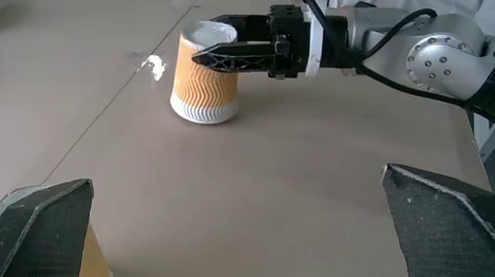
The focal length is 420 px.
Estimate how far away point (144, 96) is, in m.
0.480
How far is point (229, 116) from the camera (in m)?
0.449
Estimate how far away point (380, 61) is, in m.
0.361
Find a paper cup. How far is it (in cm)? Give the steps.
Pixel: (205, 92)
Endpoints: (204, 21), (204, 123)
Size in the image = 123 - 21 = 102 px
Physical size ≈ 10.6 cm
Depth = focal length × physical size / size in the image = 420 × 10.6 / 102 = 43.6 cm
